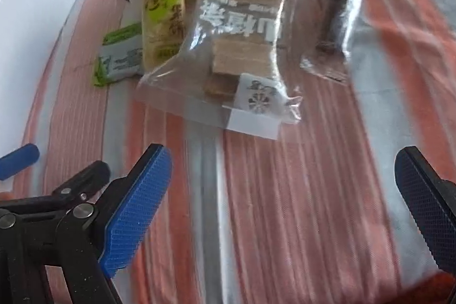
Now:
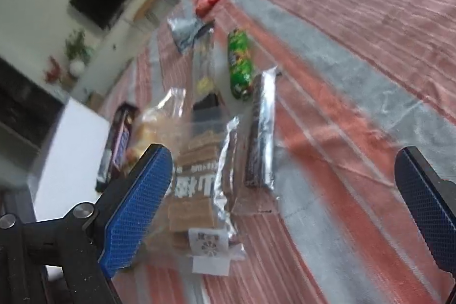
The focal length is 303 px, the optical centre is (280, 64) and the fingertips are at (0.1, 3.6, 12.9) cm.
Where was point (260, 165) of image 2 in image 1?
[343, 31]
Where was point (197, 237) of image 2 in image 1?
[249, 85]
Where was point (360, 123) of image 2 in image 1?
[454, 46]
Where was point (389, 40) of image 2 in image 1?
out of view
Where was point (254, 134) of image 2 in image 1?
out of view
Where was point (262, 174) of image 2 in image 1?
[342, 41]
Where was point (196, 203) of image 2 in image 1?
[254, 46]
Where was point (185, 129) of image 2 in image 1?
out of view
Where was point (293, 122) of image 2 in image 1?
[385, 9]
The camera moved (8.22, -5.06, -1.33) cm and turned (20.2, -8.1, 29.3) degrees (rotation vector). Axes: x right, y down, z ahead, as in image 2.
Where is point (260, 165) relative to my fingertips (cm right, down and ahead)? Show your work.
Same point in image 1: (343, 31)
Lens distortion: small
Corrected for the turn = (343, 31) rotated by (-20.2, 8.1, -29.3) degrees = (390, 96)
Shift in x = 390 - 260 = 130 px
Pixels from centre = 390 - 280 = 110 px
Depth = (focal length * move right - pixels from centre * move ahead) / shift = (303 * 8.22 - 110 * (-1.33)) / 130 = (2490.66 - (-146.3)) / 130 = 2636.96 / 130 = 20.3 cm
Right of the camera ≈ -1.4 cm
Down from the camera ≈ 7.1 cm
Offset = (right, down, depth) - fingertips = (-1.4, 7.1, 20.3) - (0.1, 3.6, 12.9) = (-1.5, 3.5, 7.4) cm
Between the fingers? no
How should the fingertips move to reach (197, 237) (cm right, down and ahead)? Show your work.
Same point in image 1: (249, 85)
Lens distortion: too large to triangulate
Depth ≈ 17.3 cm
Right of the camera ≈ -5.6 cm
Down from the camera ≈ 11.6 cm
Offset = (right, down, depth) - fingertips = (-5.6, 11.6, 17.3) - (0.1, 3.6, 12.9) = (-5.7, 8.0, 4.4) cm
Between the fingers? no
